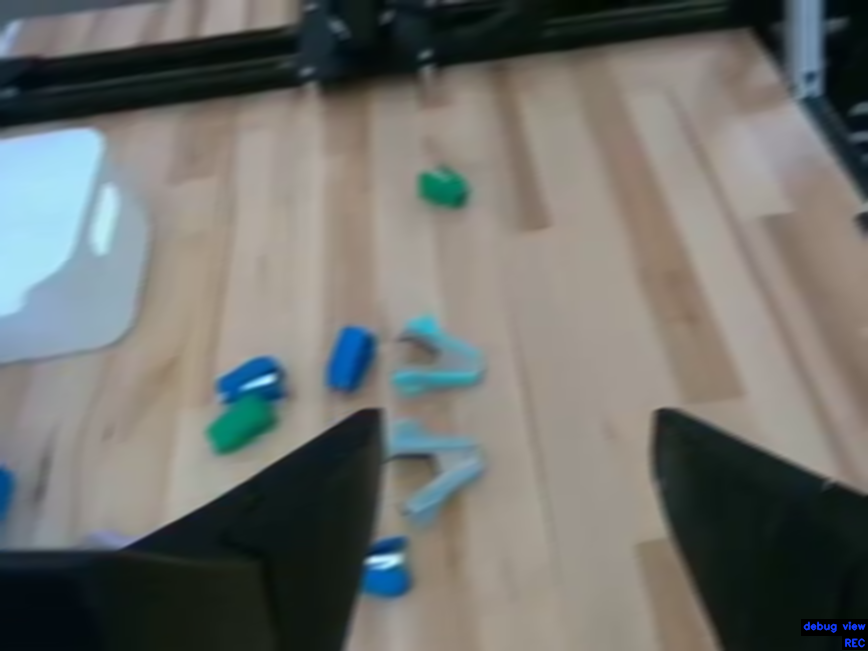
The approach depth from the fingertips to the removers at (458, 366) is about 24.3 cm.
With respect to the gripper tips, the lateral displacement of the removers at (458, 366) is 1.7 cm to the left.
